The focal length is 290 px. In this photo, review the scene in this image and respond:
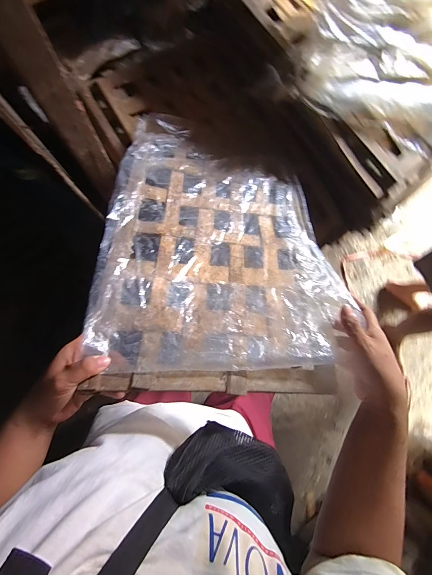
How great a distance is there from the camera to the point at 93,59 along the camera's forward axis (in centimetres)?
60.9

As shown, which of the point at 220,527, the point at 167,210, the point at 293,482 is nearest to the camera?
the point at 220,527

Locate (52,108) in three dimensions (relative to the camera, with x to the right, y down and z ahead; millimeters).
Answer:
(-229, -251, 403)

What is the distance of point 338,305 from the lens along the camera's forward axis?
15.83 inches

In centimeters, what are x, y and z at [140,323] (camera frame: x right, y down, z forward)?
(-10.2, 4.8, 38.6)

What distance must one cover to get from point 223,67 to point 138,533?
2.665 feet

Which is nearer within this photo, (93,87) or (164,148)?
(164,148)

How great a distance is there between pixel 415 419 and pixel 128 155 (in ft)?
5.217

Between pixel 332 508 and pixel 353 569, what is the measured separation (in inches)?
2.52

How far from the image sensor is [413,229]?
146.9cm

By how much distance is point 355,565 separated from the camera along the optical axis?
0.960 feet

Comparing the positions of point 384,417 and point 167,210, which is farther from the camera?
point 167,210

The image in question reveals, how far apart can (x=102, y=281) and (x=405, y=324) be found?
125.2cm

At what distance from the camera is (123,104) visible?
2.068 feet

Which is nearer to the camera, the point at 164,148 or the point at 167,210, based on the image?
the point at 167,210

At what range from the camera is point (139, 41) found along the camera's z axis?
67.1 cm

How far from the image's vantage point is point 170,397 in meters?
0.795

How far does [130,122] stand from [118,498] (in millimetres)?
674

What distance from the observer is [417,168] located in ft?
1.889

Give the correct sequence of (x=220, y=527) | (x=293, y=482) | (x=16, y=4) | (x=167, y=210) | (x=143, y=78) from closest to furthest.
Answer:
(x=220, y=527) → (x=16, y=4) → (x=167, y=210) → (x=143, y=78) → (x=293, y=482)

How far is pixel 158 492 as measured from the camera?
269mm

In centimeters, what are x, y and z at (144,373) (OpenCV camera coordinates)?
(-8.7, 10.5, 35.1)

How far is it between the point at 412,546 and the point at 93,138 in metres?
1.657
